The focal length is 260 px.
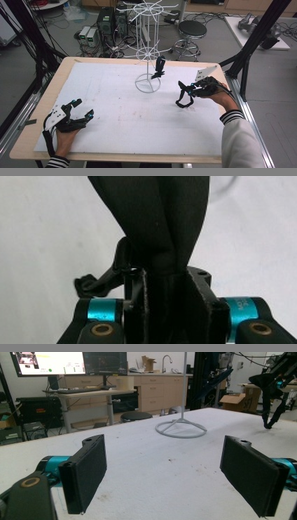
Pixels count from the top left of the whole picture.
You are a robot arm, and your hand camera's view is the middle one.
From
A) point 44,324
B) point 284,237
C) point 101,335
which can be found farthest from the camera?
point 284,237

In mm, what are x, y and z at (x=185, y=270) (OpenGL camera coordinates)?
(15, -5, -103)

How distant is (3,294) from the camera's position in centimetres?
19.3

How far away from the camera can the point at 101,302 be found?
0.084 meters

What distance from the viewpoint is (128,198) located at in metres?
0.090

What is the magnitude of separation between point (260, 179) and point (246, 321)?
0.270 m

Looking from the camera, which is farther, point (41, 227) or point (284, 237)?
point (284, 237)

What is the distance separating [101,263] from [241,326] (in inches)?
6.47

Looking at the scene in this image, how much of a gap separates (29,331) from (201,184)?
162mm

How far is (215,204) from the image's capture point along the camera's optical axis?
271mm

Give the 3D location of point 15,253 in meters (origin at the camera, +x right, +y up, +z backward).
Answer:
(-0.112, 0.005, -0.210)

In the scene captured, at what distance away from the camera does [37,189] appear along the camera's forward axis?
0.796 feet

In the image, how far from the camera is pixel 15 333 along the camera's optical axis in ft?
0.598

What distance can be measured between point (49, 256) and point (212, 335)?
174 mm

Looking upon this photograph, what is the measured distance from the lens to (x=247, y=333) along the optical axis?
67 mm

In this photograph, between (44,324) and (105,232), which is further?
(105,232)

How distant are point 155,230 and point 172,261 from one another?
14 mm

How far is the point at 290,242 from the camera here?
0.873ft

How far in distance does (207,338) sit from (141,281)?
30 mm

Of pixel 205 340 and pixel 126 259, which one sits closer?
pixel 205 340

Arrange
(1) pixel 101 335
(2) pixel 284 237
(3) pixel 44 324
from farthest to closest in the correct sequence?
(2) pixel 284 237 > (3) pixel 44 324 > (1) pixel 101 335

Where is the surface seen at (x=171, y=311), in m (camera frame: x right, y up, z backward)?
(0.009, -0.020, -0.097)

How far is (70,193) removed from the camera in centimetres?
24.7
